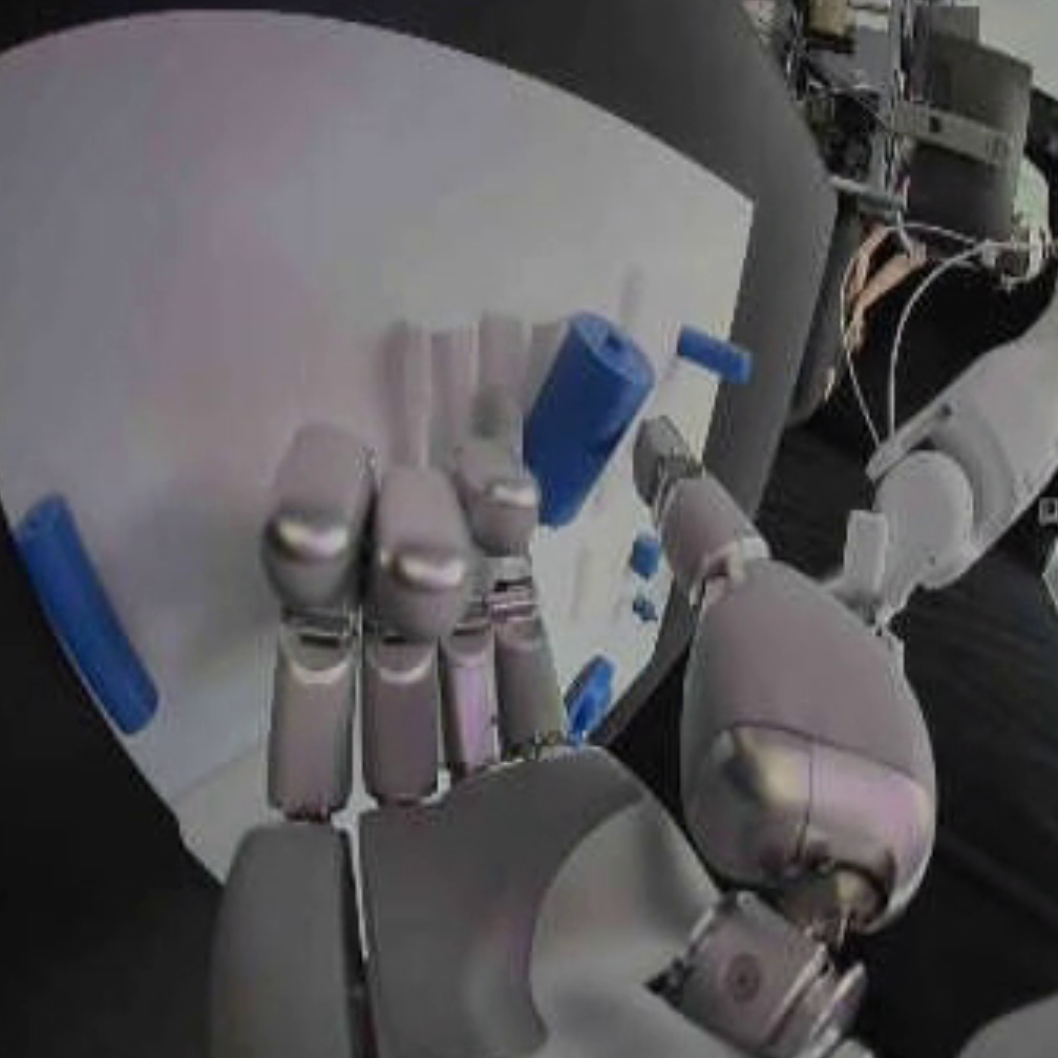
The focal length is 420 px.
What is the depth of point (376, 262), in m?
0.10
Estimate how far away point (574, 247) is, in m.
0.16
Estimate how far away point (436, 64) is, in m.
0.09
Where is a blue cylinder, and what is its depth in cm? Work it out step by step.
Location: (599, 382)
Endpoints: (536, 403), (619, 441)
Size in pixels = √((619 - 536)² + (441 - 403)²) = 91 px
Actual size ≈ 3.3 cm
Distance from the camera = focal length × actual size / size in pixels = 420 × 3.3 / 91 = 15.2 cm
